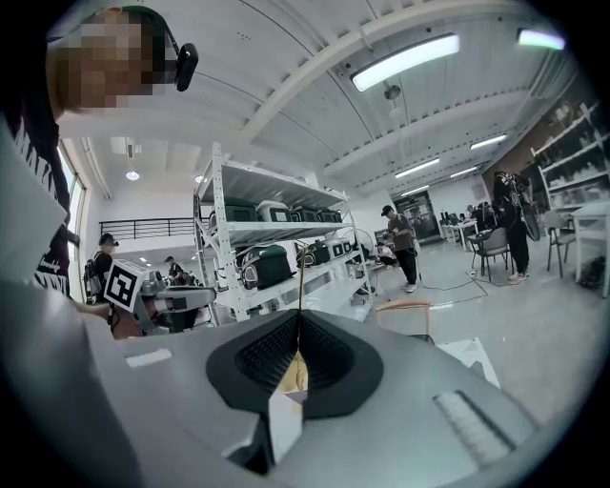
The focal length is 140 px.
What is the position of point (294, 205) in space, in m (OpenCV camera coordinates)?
(-0.080, -0.339, 1.373)

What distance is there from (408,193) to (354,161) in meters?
3.097

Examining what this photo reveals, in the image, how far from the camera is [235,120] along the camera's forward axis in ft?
4.425

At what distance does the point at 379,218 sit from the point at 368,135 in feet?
10.262

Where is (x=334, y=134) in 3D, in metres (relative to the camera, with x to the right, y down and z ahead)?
(0.500, -1.708, 2.002)

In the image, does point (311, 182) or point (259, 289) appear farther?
point (311, 182)

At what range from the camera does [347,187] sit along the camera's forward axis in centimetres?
408.0

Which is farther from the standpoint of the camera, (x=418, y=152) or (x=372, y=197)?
(x=372, y=197)

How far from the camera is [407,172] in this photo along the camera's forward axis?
9.443 feet

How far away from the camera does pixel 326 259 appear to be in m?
1.572

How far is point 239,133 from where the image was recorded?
1516 millimetres

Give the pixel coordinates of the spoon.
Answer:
(302, 268)

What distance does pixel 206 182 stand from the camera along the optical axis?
913 mm

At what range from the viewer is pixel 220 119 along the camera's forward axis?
125.1 centimetres

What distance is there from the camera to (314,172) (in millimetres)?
2641

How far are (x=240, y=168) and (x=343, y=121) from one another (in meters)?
1.857

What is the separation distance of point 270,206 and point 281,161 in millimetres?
1395

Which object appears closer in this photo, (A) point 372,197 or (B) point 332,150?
(B) point 332,150
